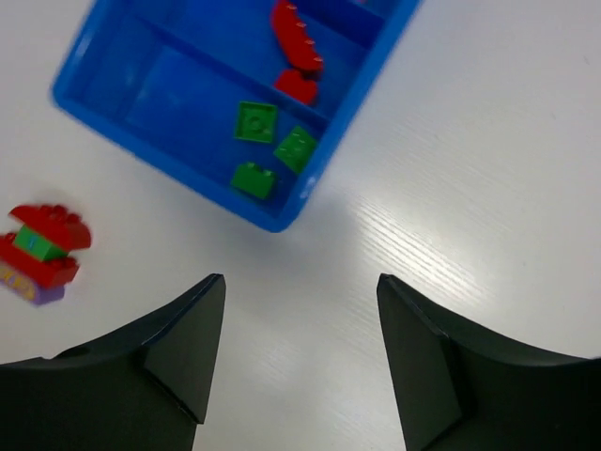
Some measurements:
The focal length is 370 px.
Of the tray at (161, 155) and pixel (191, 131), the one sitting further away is pixel (191, 131).
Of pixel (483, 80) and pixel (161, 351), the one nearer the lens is pixel (161, 351).
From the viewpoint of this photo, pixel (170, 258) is 347 millimetres away.
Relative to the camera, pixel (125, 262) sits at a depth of 350 millimetres.
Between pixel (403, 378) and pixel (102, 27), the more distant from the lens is pixel (102, 27).
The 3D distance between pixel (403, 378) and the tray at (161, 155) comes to 220 millimetres.
